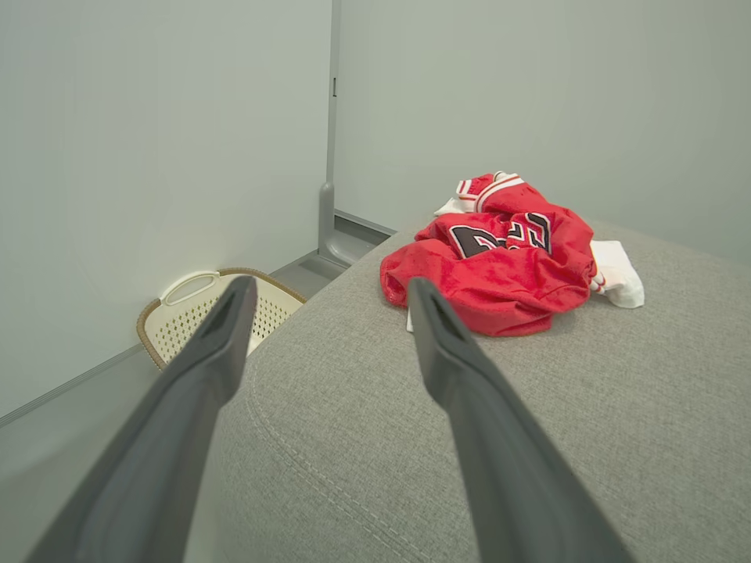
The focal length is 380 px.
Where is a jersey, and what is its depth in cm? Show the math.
Pixel: (503, 256)
Endpoints: (424, 229), (589, 284)
Apparent size = √((589 - 424)² + (284 - 229)²) = 174 px
Actual size ≈ 15.5 cm
Depth = focal length × actual size / apparent size = 380 × 15.5 / 174 = 33.9 cm
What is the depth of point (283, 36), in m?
0.621
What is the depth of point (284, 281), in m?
0.912
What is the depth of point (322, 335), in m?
0.318
